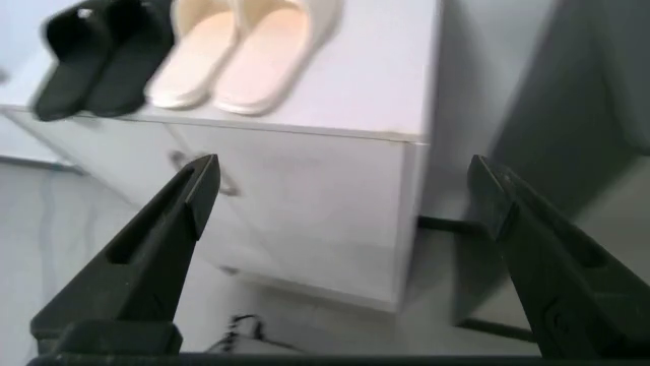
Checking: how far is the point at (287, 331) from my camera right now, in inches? Approximately 34.0 in.
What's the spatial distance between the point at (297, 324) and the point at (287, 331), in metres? Close to 0.029 m.
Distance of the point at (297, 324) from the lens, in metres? Its depth is about 0.867 m.
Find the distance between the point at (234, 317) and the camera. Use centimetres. It's 89.6 cm away.
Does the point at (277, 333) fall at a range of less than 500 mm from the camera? no
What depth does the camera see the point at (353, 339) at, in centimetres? 83.3 cm from the camera.
